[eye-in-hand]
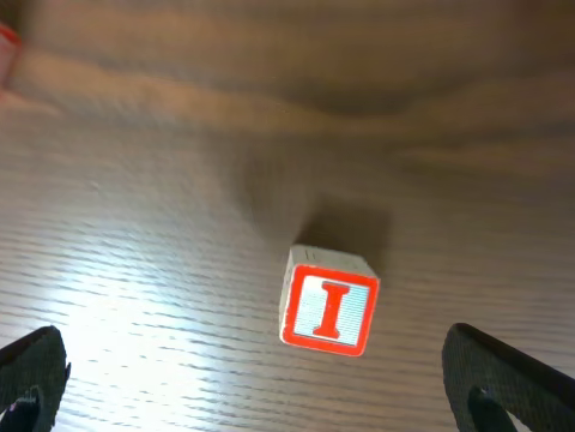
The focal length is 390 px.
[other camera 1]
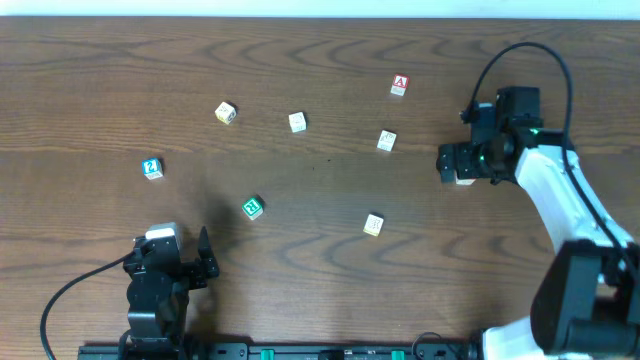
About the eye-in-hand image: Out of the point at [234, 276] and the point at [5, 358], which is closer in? The point at [5, 358]
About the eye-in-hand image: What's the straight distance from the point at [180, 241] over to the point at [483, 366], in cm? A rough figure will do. 11 cm
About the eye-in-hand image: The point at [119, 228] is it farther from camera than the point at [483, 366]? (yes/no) Yes
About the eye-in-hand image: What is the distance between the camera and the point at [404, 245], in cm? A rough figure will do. 16 cm
